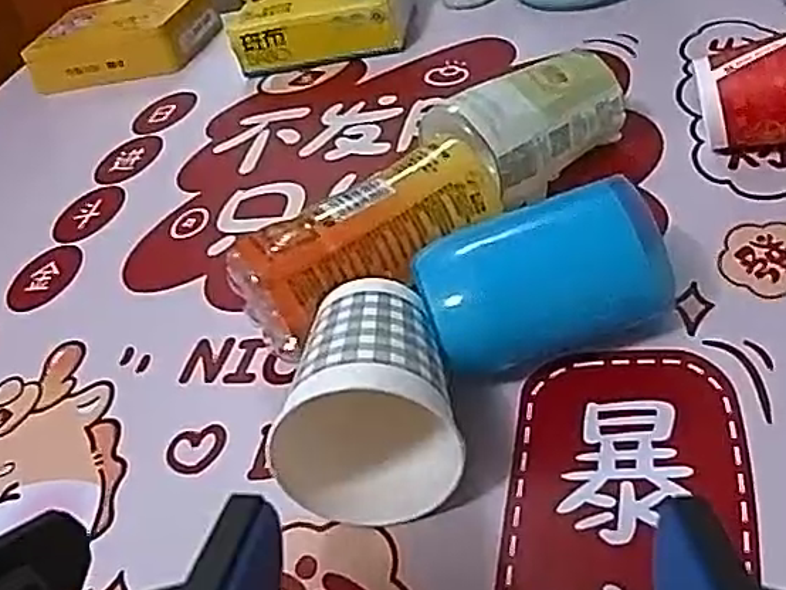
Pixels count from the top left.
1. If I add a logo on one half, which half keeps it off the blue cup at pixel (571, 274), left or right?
Left
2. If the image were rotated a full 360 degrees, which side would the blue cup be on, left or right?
Right
